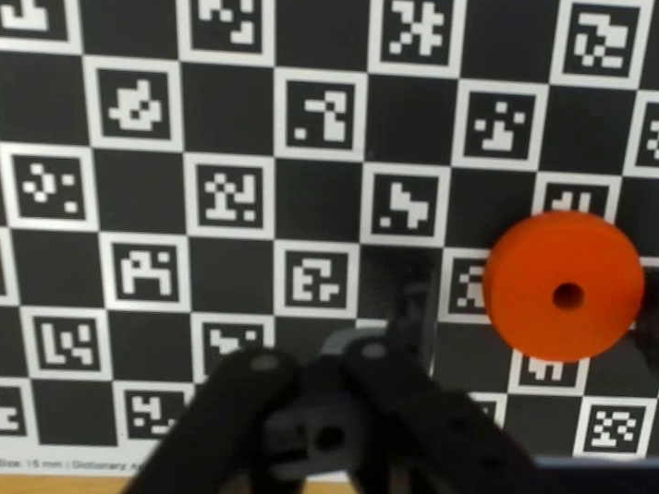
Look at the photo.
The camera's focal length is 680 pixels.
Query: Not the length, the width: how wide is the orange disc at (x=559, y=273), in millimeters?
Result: 37
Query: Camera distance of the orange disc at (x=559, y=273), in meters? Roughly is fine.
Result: 0.15
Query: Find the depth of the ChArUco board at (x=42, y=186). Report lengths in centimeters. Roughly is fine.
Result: 15
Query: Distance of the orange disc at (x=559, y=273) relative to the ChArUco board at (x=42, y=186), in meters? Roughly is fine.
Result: 0.12
